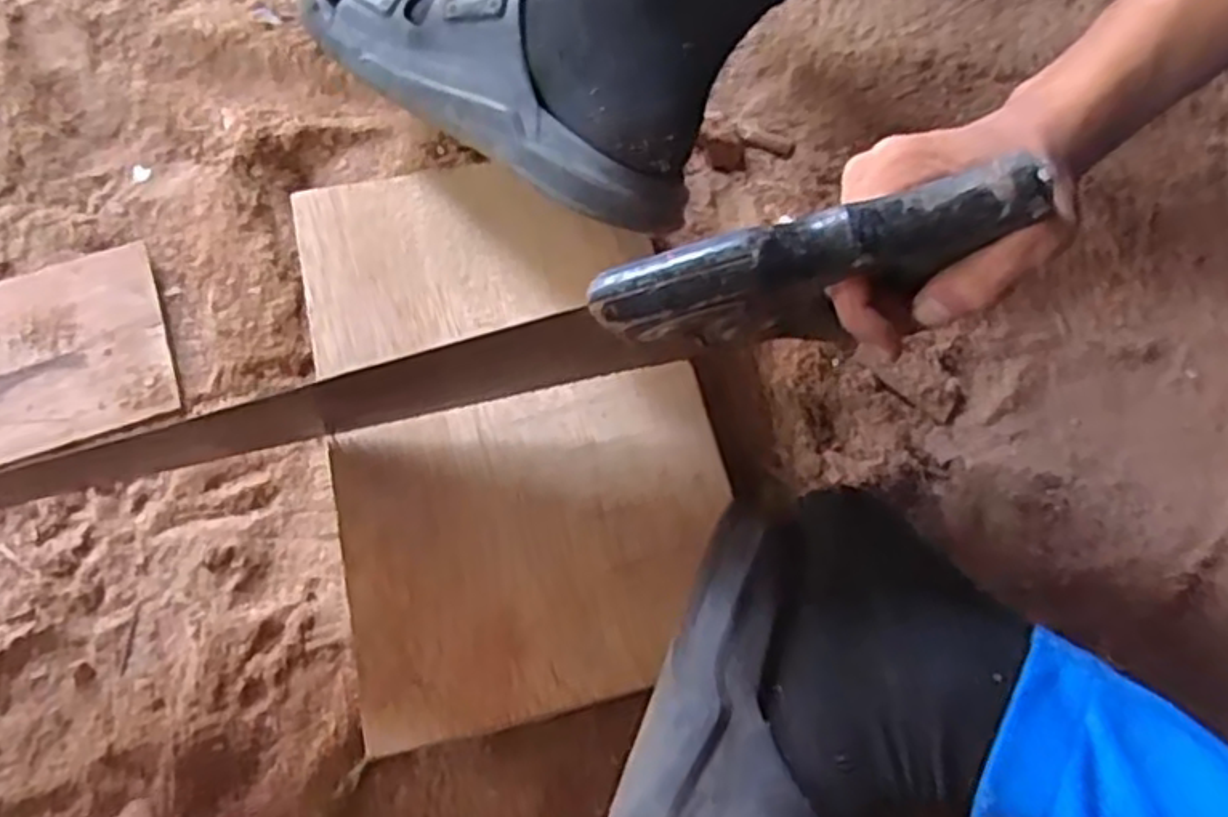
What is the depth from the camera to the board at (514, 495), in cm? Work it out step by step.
Edge pixels: (477, 165), (552, 718)
Real span across the line of sight ≈ 28.4 cm
Span in pixels = √((552 − 477)² + (718 − 165)²) = 558 px
Focal length ≈ 930 px
Distance = focal length × real span ÷ span in pixels = 930 × 28.4 ÷ 558 = 47.3 cm
